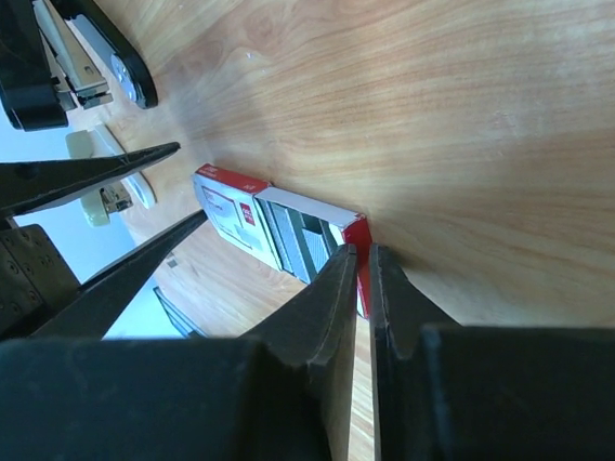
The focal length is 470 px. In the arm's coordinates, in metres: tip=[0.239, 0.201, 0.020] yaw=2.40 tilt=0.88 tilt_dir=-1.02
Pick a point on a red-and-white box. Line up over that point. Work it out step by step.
Red-and-white box: pixel (232, 195)
Going straight down, the gripper lands at: (368, 240)
Gap right in the picture ≈ -0.077 m
Gap up in the picture ≈ -0.018 m (measured parallel to the ground, though from here the point appears above the landing spot)
Picture right, in the arm's axes = (cos(yaw), sin(yaw)) = (cos(2.40), sin(2.40)) = (-0.737, 0.675)
Picture up, in the arm's axes = (-sin(yaw), cos(yaw)) = (-0.675, -0.737)
Move = gap right × picture right + gap up × picture up = -0.077 × (-0.737, 0.675) + (-0.018) × (-0.675, -0.737) = (0.069, -0.039) m
Target = tip + move = (0.239, 0.201) + (0.069, -0.039) = (0.308, 0.162) m
Distance to move = √(0.069² + (-0.039)²) = 0.079 m
Lined up before moving (within 0.02 m)? 0.079 ≥ 0.02, so no
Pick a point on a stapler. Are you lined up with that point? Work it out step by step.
Stapler: pixel (51, 81)
Going straight down, the gripper lands at: (368, 240)
Gap right in the picture ≈ -0.194 m
Gap up in the picture ≈ 0.009 m
Picture right, in the arm's axes = (cos(yaw), sin(yaw)) = (cos(2.40), sin(2.40)) = (-0.737, 0.675)
Picture up, in the arm's axes = (-sin(yaw), cos(yaw)) = (-0.675, -0.737)
Move = gap right × picture right + gap up × picture up = -0.194 × (-0.737, 0.675) + 0.009 × (-0.675, -0.737) = (0.137, -0.138) m
Target = tip + move = (0.239, 0.201) + (0.137, -0.138) = (0.376, 0.063) m
Distance to move = √(0.137² + (-0.138)²) = 0.194 m
Lined up (within 0.02 m)? 0.194 ≥ 0.02, so no
